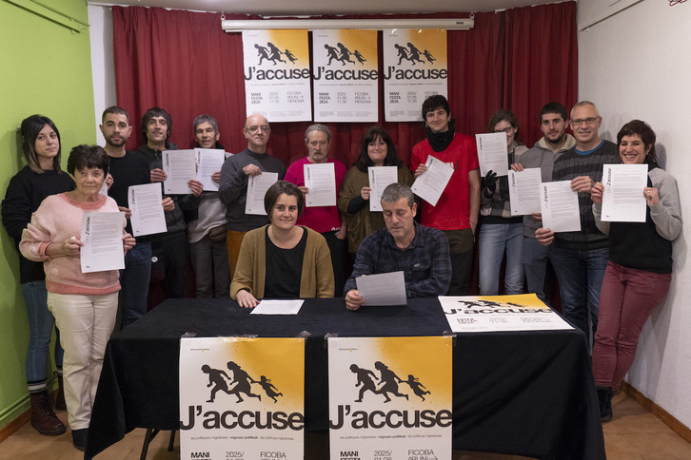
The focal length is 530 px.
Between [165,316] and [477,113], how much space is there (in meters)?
3.08

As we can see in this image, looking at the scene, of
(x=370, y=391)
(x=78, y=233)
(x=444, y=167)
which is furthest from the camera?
(x=444, y=167)

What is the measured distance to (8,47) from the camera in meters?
3.23

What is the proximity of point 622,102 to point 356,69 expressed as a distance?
2016 mm

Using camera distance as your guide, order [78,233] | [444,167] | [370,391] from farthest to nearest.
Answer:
[444,167] → [78,233] → [370,391]

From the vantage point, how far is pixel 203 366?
218cm

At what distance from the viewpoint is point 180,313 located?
8.48 feet

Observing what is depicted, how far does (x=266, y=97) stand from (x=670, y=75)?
2.85 metres

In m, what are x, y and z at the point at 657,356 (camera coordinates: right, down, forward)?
(1.96, 0.80, 3.31)

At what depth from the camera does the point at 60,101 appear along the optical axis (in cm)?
377

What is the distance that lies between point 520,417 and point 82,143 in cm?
363

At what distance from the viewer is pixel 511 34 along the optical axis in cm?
438

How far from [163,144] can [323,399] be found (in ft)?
8.41

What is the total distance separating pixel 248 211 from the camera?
3852mm

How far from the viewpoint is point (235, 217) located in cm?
393

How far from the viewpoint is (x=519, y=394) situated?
2.19 m

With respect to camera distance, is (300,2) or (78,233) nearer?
(78,233)

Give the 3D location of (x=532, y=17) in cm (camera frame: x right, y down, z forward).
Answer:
(153, -175, 432)

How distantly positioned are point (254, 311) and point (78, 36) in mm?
2883

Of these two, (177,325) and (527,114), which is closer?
(177,325)

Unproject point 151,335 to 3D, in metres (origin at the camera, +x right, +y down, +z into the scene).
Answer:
(-0.82, 0.45, 2.24)

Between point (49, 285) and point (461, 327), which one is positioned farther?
point (49, 285)

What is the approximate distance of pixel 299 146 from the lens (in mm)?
4508
